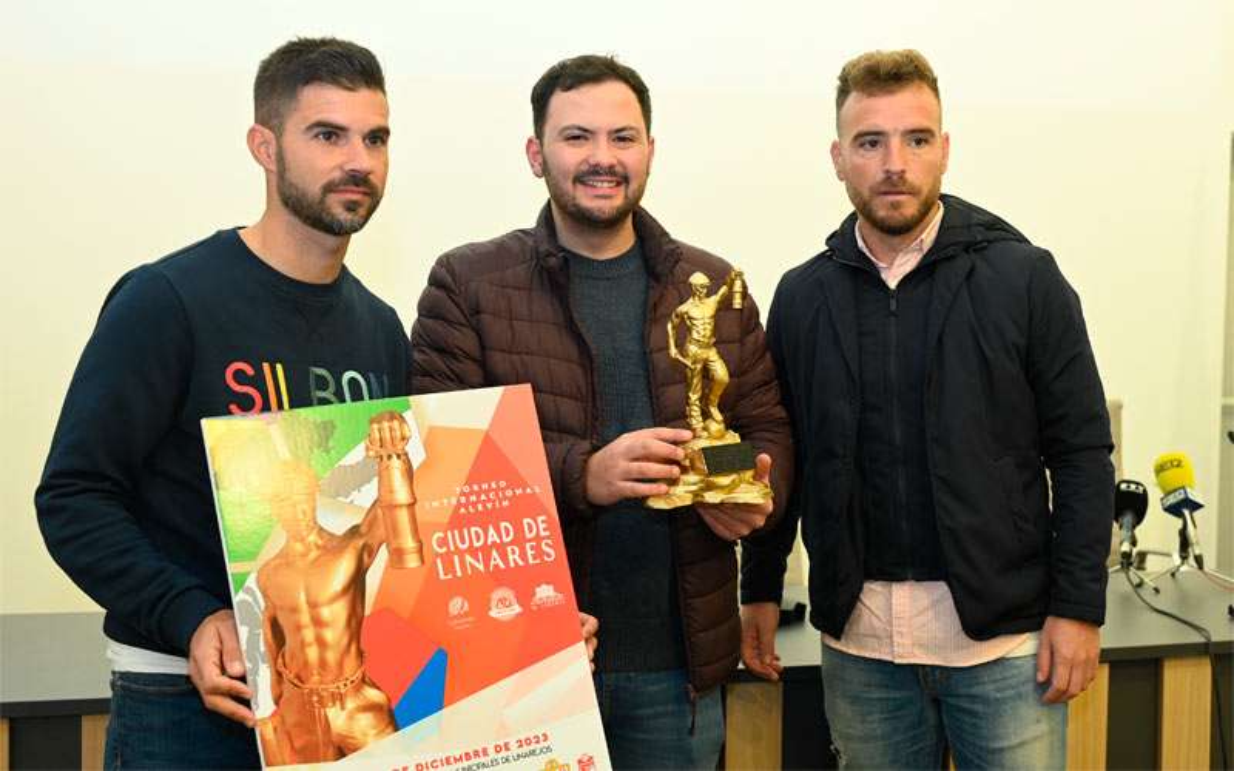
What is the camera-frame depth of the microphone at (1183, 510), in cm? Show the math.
Edge pixels: (1173, 451), (1190, 569)
Real size parallel to the image plane ~ 29.2 cm
Size in the image = sqrt((1190 - 1173)**2 + (569 - 451)**2) = 119 px
Focal length ~ 1140 px
Distance from the camera = focal length * real size / size in the image = 1140 * 29.2 / 119 = 279.7 cm
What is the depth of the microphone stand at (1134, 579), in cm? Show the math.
Edge pixels: (1109, 568), (1160, 591)
Real size parallel to the image plane ~ 14.1 cm
Size in the image = sqrt((1160 - 1109)**2 + (591 - 568)**2) = 56 px
Distance from the camera = focal length * real size / size in the image = 1140 * 14.1 / 56 = 287.0 cm
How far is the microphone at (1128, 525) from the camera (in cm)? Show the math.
Edge pixels: (1131, 479), (1131, 567)
Real size parallel to the image plane ~ 22.2 cm
Size in the image = 567 - 479 = 88 px
Distance from the camera = focal length * real size / size in the image = 1140 * 22.2 / 88 = 287.6 cm
